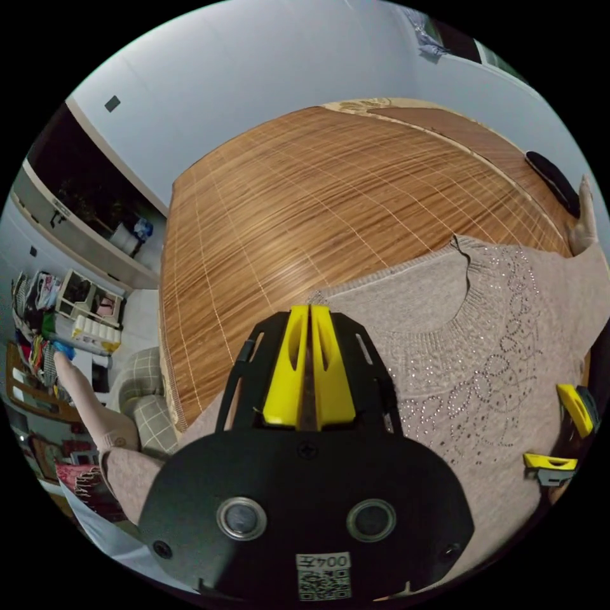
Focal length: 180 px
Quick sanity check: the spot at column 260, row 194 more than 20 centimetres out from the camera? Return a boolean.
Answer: true
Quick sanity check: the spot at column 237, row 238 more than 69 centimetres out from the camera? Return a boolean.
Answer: false
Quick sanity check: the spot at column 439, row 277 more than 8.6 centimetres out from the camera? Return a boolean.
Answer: true
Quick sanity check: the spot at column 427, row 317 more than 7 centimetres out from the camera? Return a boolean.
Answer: true
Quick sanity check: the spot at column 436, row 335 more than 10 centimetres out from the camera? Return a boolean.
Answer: true
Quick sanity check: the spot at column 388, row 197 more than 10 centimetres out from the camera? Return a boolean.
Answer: true
